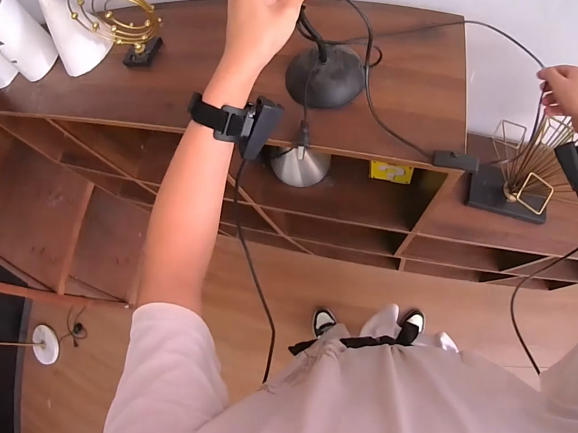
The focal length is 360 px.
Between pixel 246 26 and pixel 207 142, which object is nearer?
pixel 246 26

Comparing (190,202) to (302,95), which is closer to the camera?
(190,202)

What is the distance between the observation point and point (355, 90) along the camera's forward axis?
45.7 centimetres

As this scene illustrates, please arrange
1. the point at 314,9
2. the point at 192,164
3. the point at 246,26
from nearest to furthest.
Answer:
the point at 246,26
the point at 192,164
the point at 314,9

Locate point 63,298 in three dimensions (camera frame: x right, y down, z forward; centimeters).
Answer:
(-134.9, 51.5, 176.8)

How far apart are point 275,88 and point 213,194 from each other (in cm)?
19.9

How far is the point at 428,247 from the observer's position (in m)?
1.22

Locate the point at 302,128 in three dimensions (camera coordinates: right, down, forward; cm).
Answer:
(1.7, -11.1, 43.9)

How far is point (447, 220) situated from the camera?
0.75 m

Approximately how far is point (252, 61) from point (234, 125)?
0.07 m

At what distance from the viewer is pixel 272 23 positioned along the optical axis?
298 millimetres

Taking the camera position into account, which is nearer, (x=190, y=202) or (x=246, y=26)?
(x=246, y=26)

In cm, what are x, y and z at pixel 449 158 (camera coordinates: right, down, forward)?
(19.3, -6.8, 39.2)

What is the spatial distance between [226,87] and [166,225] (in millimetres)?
145

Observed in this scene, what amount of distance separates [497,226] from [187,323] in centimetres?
74.4

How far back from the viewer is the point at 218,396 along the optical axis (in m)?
0.32

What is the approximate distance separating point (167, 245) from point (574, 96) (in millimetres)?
542

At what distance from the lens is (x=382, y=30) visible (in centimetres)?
48.7

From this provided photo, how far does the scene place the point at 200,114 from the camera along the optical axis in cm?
33.8

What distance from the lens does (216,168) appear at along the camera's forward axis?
353 millimetres

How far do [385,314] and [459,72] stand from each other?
418mm

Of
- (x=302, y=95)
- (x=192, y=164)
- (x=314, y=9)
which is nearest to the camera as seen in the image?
(x=192, y=164)

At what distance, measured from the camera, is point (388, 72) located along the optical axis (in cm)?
45.9
